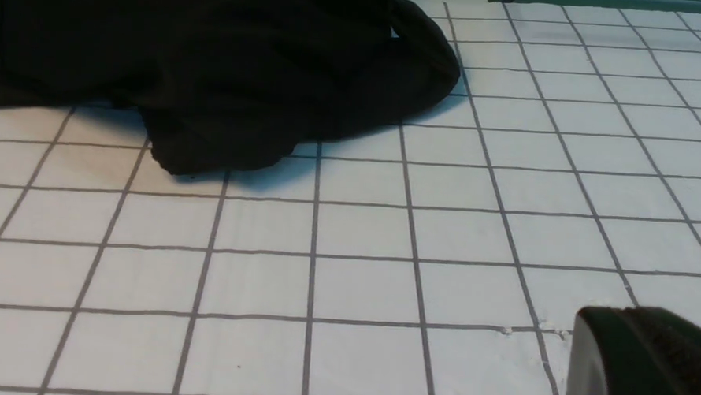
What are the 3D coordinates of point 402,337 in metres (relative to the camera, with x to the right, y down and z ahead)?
(0.022, 0.058, 0.295)

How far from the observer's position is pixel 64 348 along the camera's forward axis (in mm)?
280

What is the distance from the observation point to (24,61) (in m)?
0.392

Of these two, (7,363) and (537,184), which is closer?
(7,363)

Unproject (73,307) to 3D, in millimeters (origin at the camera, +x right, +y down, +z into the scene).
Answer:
(-114, 45, 298)

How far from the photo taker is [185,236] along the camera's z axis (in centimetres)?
33.4

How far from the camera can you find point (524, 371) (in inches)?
11.23

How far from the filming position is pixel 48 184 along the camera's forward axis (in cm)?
36.1

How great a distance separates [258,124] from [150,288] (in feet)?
0.314

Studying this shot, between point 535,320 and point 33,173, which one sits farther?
point 33,173

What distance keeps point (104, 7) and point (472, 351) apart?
0.256 metres

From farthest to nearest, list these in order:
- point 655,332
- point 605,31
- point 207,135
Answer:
point 605,31 → point 207,135 → point 655,332

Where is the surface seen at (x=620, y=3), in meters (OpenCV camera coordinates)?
(0.225, -0.162, 0.587)

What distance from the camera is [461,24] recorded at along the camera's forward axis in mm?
540

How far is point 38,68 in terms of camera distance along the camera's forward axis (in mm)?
389

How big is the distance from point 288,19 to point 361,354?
17.9 cm

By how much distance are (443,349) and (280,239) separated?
9.4 cm

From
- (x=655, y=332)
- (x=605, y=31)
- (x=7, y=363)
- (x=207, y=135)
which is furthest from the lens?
(x=605, y=31)

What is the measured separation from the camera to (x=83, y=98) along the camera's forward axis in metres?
0.400

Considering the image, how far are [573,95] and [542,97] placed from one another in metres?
0.022

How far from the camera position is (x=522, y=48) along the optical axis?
51.6 centimetres

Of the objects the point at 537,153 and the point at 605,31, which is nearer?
the point at 537,153

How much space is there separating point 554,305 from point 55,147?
0.268 metres
